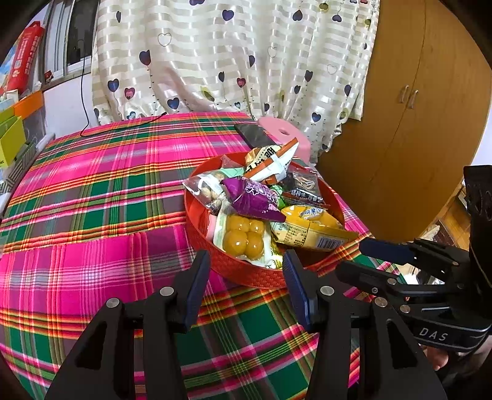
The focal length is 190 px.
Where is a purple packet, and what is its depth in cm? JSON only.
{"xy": [255, 197], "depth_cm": 18.8}
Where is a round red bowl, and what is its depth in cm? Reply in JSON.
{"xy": [246, 272], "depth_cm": 17.3}
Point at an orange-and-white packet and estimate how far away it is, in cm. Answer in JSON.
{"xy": [274, 163], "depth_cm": 23.0}
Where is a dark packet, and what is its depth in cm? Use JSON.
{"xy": [303, 186], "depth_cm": 24.5}
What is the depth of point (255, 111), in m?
0.791
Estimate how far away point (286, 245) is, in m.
0.215
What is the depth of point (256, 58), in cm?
61.7
